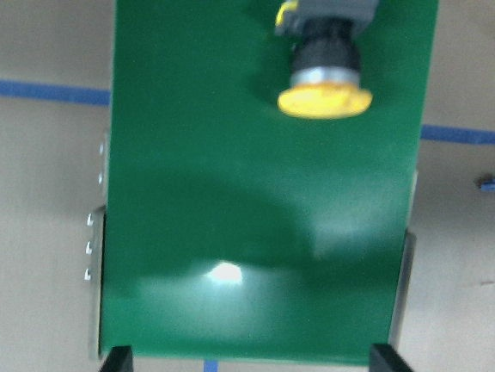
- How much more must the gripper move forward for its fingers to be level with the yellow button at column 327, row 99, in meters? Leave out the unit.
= 0.026
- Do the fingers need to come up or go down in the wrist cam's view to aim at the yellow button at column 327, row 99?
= up
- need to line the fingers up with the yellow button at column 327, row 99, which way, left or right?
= right
